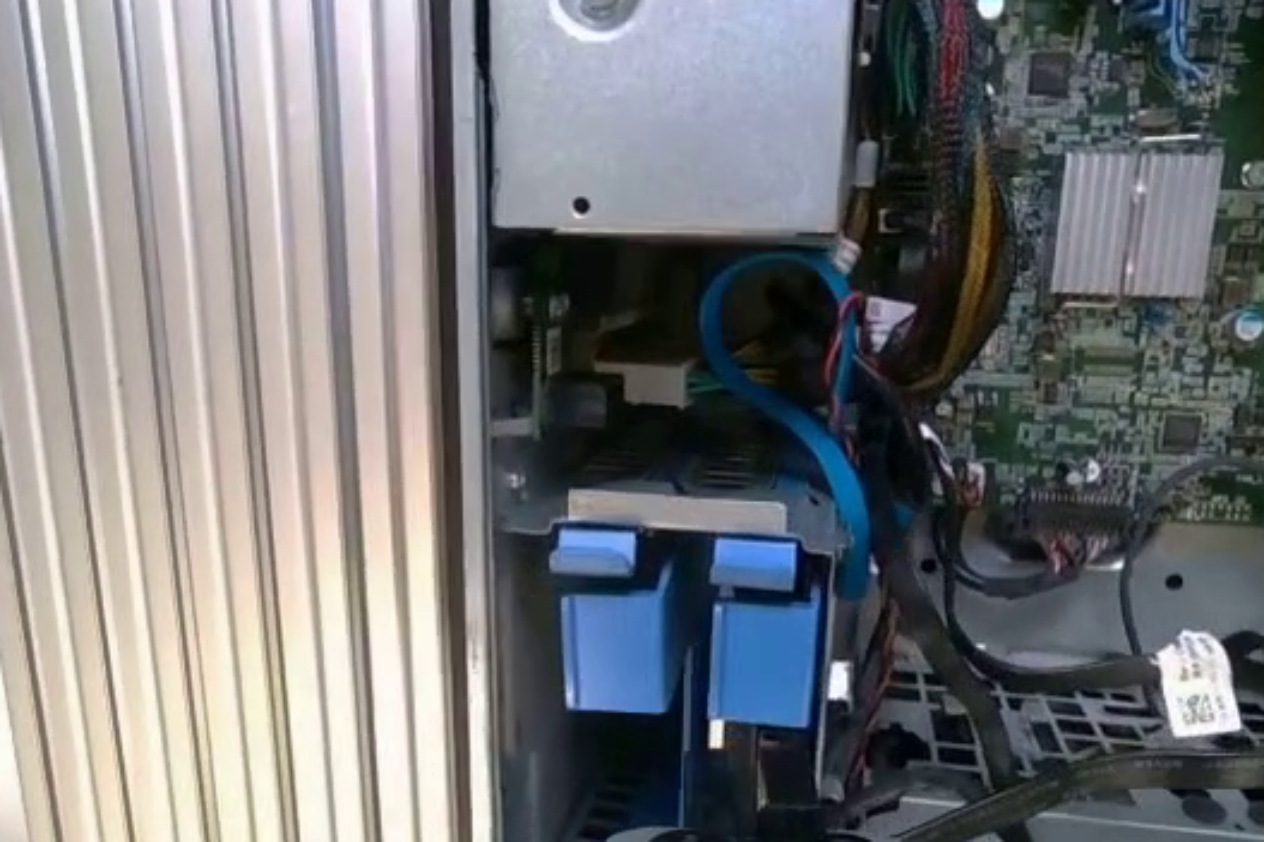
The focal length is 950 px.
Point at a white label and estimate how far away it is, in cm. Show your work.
Position in the image: (1195, 663)
Edges: (1186, 631), (1207, 734)
Apparent size = sqrt((1207 - 1186)**2 + (734 - 631)**2) = 105 px
Physical size ~ 2.3 cm
Depth = focal length * physical size / apparent size = 950 * 2.3 / 105 = 20.8 cm
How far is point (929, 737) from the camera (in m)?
0.289
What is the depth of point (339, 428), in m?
0.371
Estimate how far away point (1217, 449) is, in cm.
29.6
